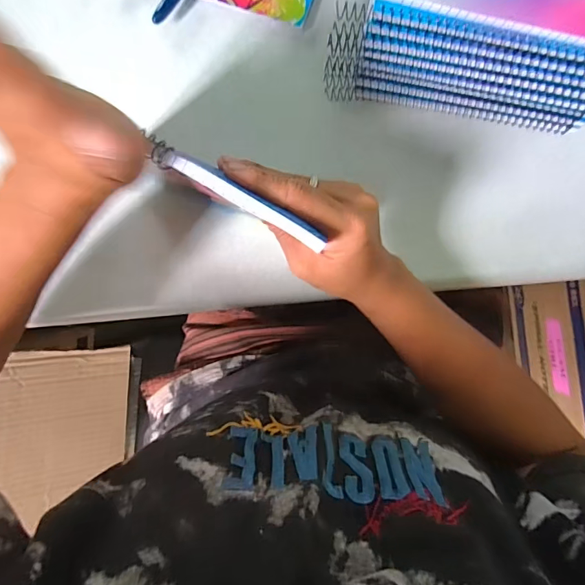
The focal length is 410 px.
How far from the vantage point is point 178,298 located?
0.37 m

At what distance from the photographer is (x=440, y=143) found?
344mm

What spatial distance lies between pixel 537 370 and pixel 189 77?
902mm

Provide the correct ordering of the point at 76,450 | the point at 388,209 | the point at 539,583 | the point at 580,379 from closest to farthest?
the point at 539,583 → the point at 388,209 → the point at 76,450 → the point at 580,379

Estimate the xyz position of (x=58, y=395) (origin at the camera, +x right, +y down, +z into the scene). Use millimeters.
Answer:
(-293, 122, 557)

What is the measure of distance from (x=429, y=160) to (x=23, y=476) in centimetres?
57.5

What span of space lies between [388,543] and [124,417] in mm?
464

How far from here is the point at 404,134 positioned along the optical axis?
346 mm

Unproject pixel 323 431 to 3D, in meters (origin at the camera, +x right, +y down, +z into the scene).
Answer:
(0.020, 0.084, 0.274)

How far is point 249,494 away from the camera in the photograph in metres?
0.23

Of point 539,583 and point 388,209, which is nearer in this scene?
point 539,583

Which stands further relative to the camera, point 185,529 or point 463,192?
point 463,192

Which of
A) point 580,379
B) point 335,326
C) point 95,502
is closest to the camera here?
point 95,502

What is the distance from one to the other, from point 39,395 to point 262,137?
1.402 feet

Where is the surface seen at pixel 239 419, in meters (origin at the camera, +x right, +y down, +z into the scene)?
(-0.033, 0.077, 0.279)

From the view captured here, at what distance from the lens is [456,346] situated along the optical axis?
0.30 metres

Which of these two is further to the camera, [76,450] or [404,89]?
[76,450]

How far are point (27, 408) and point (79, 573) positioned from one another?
40.1 cm

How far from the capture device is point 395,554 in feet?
0.72

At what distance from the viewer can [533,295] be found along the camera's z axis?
0.86 meters

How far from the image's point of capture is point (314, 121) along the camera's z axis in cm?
35.7

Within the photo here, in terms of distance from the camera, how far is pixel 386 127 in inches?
13.71

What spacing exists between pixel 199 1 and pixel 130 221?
0.677ft
